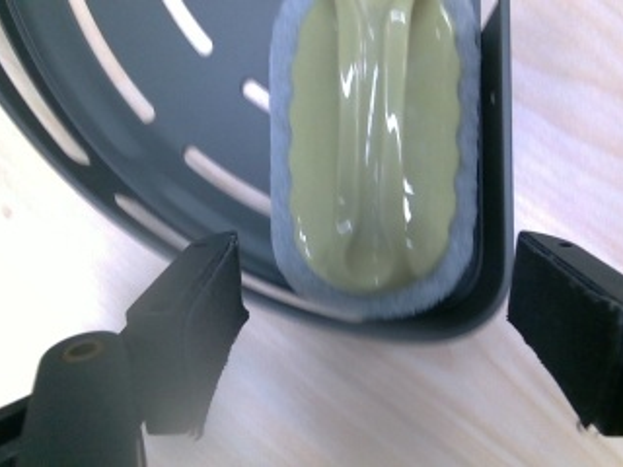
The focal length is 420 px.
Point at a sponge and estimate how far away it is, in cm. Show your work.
Position in the image: (374, 113)
Edges: (271, 159), (476, 159)
Size in the image = 476 − 271 = 205 px
True size ≈ 7.5 cm
Distance from the camera = focal length × true size / size in the image = 420 × 7.5 / 205 = 15.4 cm
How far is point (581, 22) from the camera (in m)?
0.17
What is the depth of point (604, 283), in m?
0.07
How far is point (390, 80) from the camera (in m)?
0.14
